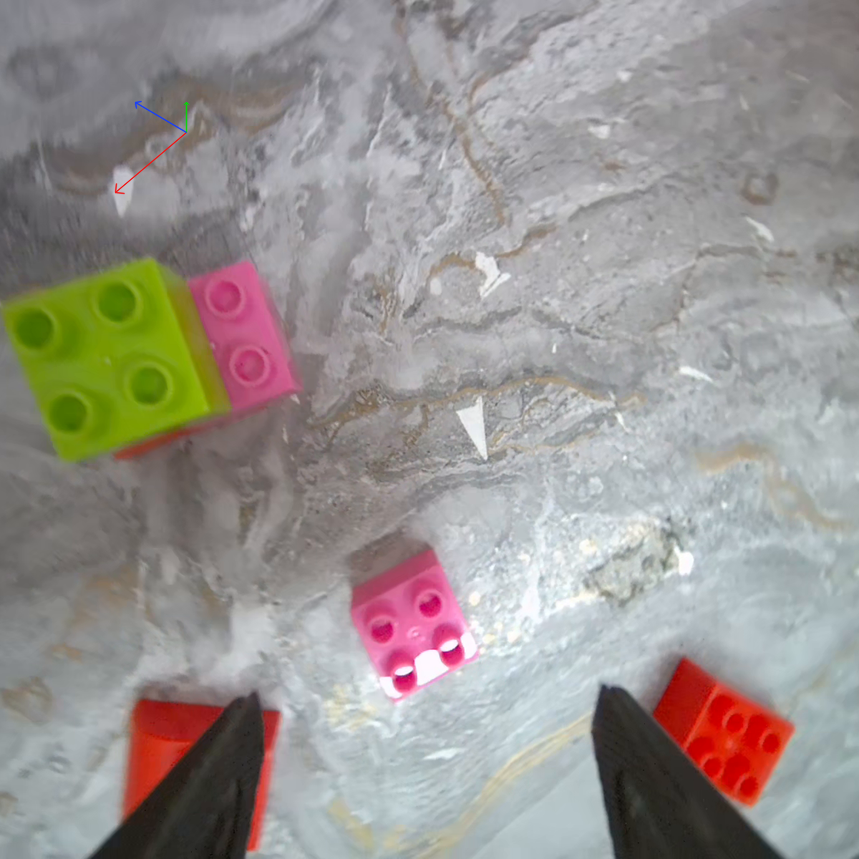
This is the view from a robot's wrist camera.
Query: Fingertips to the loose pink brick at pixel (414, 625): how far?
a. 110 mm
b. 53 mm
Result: b.
